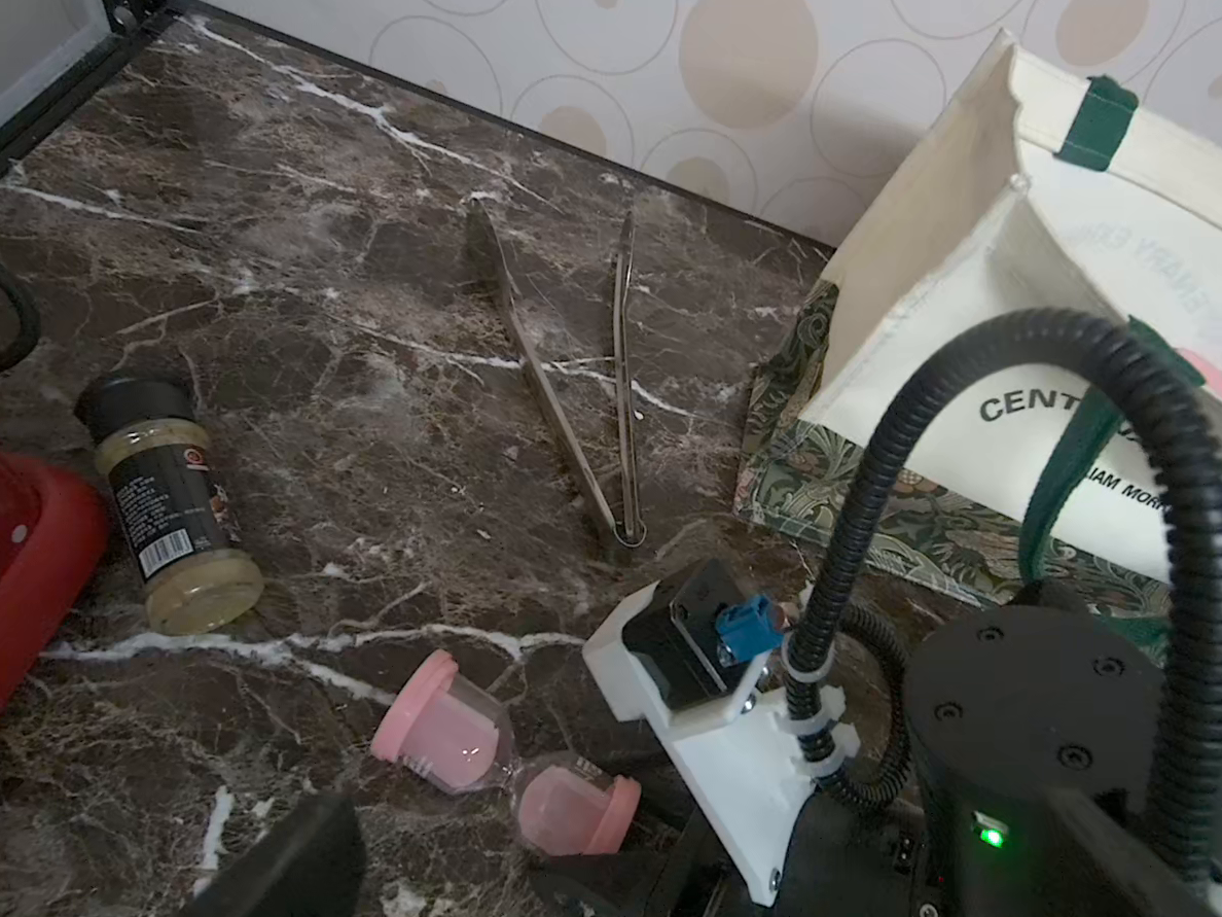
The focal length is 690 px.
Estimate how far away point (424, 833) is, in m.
0.28
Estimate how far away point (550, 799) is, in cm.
27.7
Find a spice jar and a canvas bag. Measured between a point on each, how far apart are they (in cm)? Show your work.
Spice jar: pixel (153, 446), depth ≈ 28.7 cm
Canvas bag: pixel (997, 240), depth ≈ 26.3 cm
Difference across the image ≈ 34.6 cm
Depth difference = 28.7 - 26.3 = 2.4 cm
Straight-line distance = √(difference across the image² + depth difference²) = √(34.6² + 2.4²) = 34.7 cm
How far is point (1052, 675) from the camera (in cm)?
16.8
